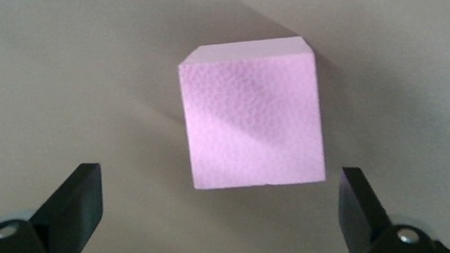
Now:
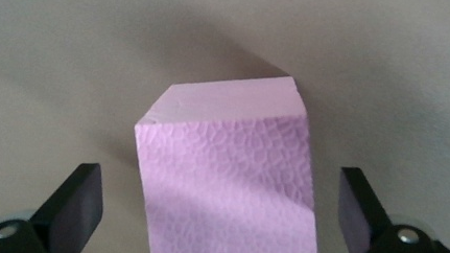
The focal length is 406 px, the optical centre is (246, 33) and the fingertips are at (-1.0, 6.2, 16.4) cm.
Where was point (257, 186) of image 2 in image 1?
[275, 111]
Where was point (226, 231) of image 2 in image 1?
[250, 148]
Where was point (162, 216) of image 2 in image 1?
[200, 137]
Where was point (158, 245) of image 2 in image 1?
[197, 160]
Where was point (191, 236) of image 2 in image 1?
[223, 153]
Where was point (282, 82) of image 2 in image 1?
[293, 39]
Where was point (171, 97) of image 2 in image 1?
[202, 51]
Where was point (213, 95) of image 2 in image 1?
[237, 48]
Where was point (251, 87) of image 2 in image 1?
[267, 43]
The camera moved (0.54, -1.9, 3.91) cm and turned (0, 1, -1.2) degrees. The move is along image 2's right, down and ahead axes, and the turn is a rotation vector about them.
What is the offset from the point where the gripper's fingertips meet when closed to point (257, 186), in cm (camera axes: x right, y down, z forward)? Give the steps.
Same point in image 1: (275, 111)
Lens distortion: small
Corrected for the turn = (275, 111) rotated by (0, -1, 1.2) degrees = (266, 111)
Parallax in y = 111 - 186 = -75 px
Pixels from centre = 111 - 33 = 78 px
Depth = (focal length * move down - pixels from centre * move ahead) / parallax = (406 * (-1.9) - 78 * 3.91) / (-75) = (-771.4 - 304.98) / (-75) = -1076.38 / (-75) = 14.4 cm
Right of the camera = (x - centre x) * depth / focal length = (257 - 246) * 14.4 / 406 = 0.4 cm
Down from the camera = (y - centre y) * depth / focal length = (186 - 33) * 14.4 / 406 = 5.4 cm
Offset = (right, down, depth) - fingertips = (0.4, 5.4, 14.4) - (-1.0, 6.2, 16.4) = (1.4, -0.8, -2.0) cm
Between the fingers? yes
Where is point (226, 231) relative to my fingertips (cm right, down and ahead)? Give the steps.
Same point in image 1: (250, 148)
Lens distortion: small
Corrected for the turn = (250, 148) rotated by (0, -1, 1.2) degrees = (241, 148)
Parallax in y = 148 - 231 = -83 px
Pixels from centre = 148 - 33 = 115 px
Depth = (focal length * move down - pixels from centre * move ahead) / parallax = (406 * (-1.9) - 115 * 3.91) / (-83) = (-771.4 - 449.65) / (-83) = -1221.05 / (-83) = 14.7 cm
Right of the camera = (x - centre x) * depth / focal length = (226 - 246) * 14.7 / 406 = -0.7 cm
Down from the camera = (y - centre y) * depth / focal length = (231 - 33) * 14.7 / 406 = 7.2 cm
Offset = (right, down, depth) - fingertips = (-0.7, 7.2, 14.7) - (-1.0, 6.2, 16.4) = (0.3, 1.0, -1.7) cm
Between the fingers? yes
